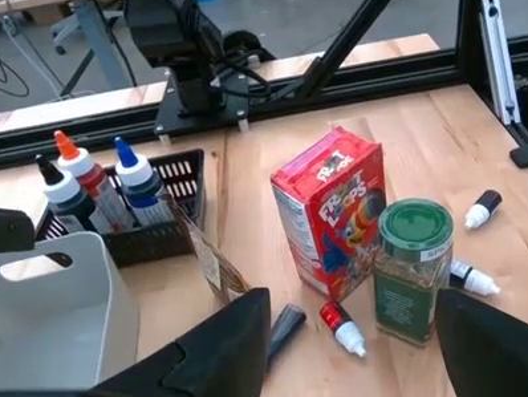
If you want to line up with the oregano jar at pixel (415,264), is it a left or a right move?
right
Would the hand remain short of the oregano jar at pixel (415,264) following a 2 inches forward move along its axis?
yes
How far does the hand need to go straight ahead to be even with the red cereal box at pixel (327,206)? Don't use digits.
seven inches
